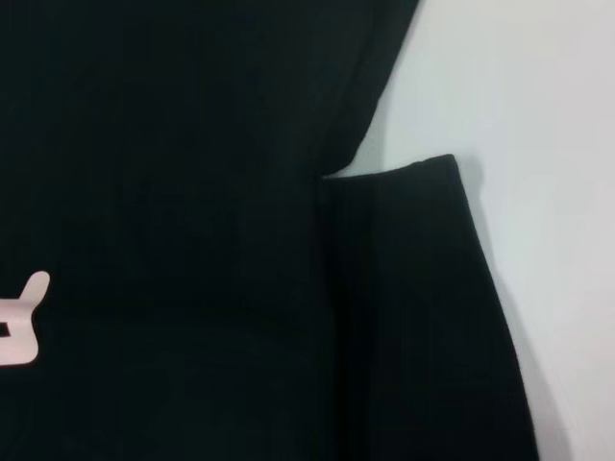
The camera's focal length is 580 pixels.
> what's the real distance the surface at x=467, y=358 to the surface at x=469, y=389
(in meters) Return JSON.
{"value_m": 0.010}
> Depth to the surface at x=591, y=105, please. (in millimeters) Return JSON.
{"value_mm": 222}
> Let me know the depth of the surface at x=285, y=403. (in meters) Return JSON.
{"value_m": 0.218}
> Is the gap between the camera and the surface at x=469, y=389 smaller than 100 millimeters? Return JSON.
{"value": false}
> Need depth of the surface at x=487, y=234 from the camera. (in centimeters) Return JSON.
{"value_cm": 21.9}
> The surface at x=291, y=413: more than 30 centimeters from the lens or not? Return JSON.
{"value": false}
